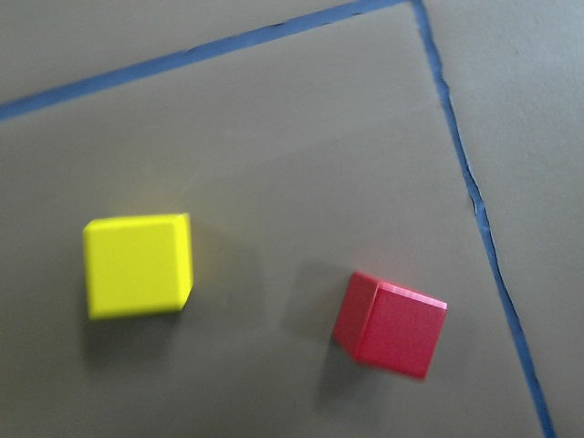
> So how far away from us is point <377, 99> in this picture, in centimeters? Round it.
30
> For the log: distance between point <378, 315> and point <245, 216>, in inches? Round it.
4
